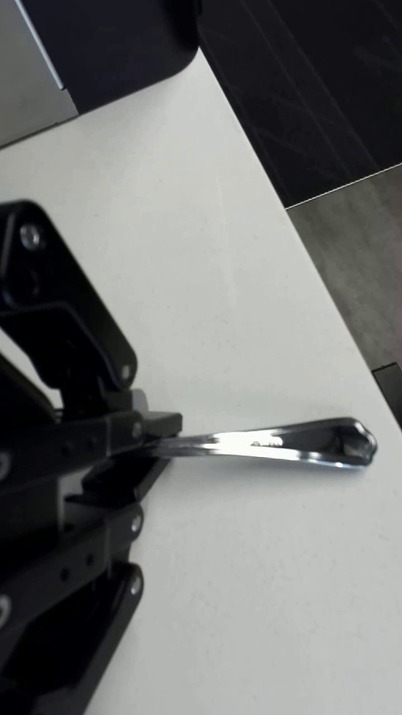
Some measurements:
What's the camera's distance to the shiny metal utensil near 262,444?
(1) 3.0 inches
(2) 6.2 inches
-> 2
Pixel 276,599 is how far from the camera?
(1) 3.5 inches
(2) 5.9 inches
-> 2
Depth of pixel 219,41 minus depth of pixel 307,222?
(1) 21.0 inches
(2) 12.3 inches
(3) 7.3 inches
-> 2
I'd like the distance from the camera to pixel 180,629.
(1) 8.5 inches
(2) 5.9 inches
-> 2
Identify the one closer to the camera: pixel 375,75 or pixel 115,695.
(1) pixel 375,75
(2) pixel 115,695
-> 2
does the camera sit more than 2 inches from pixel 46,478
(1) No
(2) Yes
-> 2
